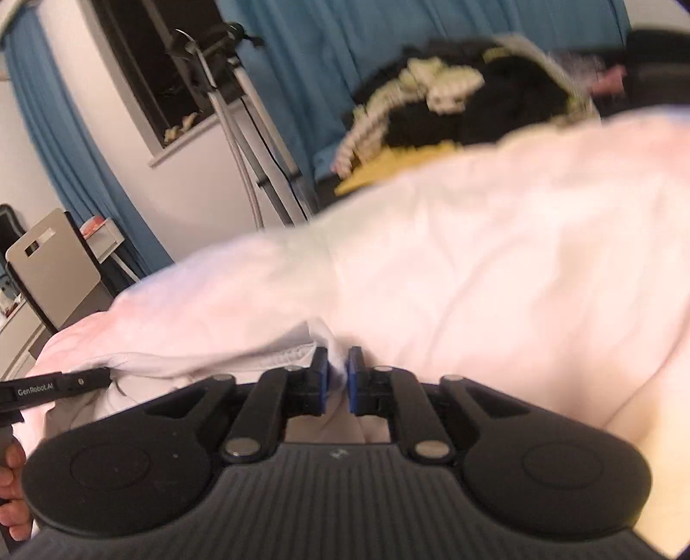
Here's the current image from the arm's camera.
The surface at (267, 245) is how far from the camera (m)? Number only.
0.302
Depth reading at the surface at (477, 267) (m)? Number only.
0.179
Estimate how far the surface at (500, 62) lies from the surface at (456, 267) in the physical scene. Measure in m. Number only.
0.827
